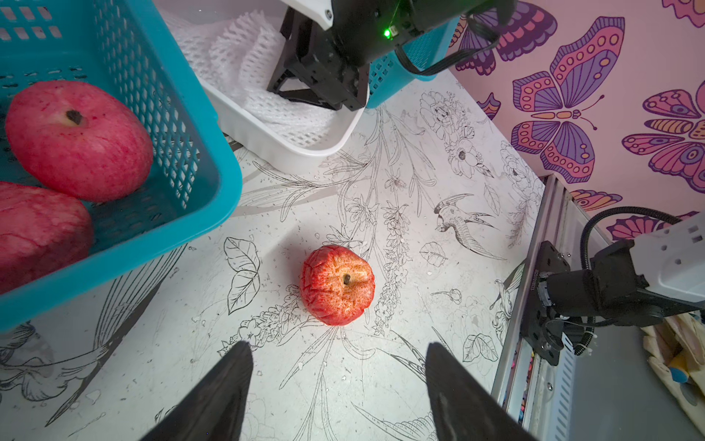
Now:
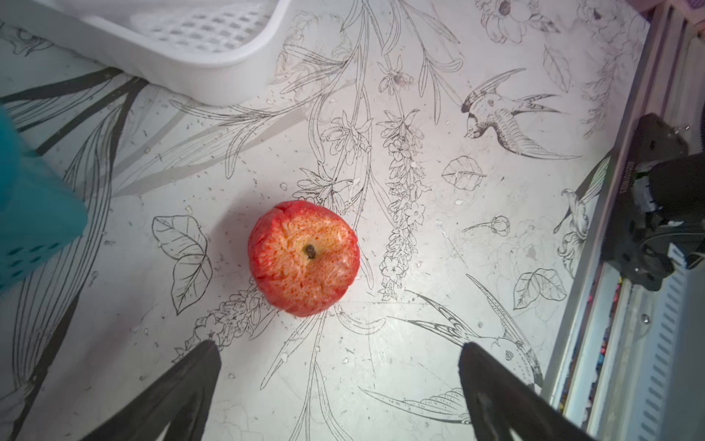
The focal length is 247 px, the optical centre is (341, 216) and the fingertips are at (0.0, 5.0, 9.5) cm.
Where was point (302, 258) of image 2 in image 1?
[342, 282]
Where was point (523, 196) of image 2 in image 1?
[470, 278]
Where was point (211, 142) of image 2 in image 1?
[275, 194]
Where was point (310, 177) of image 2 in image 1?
[335, 233]
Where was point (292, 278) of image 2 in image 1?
[336, 293]
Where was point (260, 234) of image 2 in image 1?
[318, 261]
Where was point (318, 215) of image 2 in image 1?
[355, 256]
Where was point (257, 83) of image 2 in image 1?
[316, 166]
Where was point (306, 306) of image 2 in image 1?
[342, 314]
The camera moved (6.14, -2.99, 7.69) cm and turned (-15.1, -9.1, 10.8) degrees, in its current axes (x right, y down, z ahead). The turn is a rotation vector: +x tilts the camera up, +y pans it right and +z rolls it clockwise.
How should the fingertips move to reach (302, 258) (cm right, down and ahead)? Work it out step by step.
Match in image 1: (342, 282)
Lens distortion: small
Corrected for the turn = (342, 282) rotated by (15.1, 9.1, -10.8) degrees = (387, 211)
Disparity in x = 387 − 302 = 85 px
Pixels from centre = 387 − 341 = 46 px
Depth = (focal length × move right − pixels from centre × move ahead) ÷ disparity = (247 × 6.14 − 46 × 7.69) ÷ 85 = (1516.58 − 353.74) ÷ 85 = 1162.84 ÷ 85 = 13.7 cm
Right of the camera ≈ -2.1 cm
Down from the camera ≈ 2.2 cm
From the fingertips = (right, down, depth) − fingertips = (-2.1, 2.2, 13.7) − (0.0, 5.0, 9.5) = (-2.1, -2.8, 4.2) cm
Between the fingers? no
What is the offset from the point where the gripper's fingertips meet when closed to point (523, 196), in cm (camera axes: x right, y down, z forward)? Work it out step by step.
Match in image 1: (470, 278)
Lens distortion: small, but non-square pixels can throw off triangulation
Estimated depth ≈ 25.3 cm
Right of the camera ≈ 18.8 cm
Down from the camera ≈ -1.9 cm
From the fingertips = (right, down, depth) − fingertips = (18.8, -1.9, 25.3) − (0.0, 5.0, 9.5) = (18.8, -6.9, 15.8) cm
Between the fingers? no
